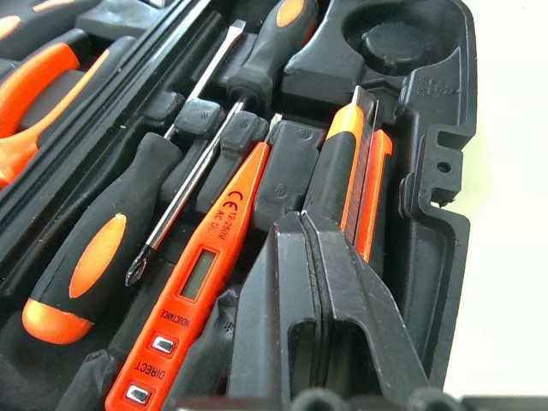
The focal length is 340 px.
To pick up the screwdriver at column 71, row 293, how wide is it across (centimeters)? Just the number.
2.3

How long is the screwdriver at column 71, row 293 at its longest point (centimeters)? Just the number.
8.4

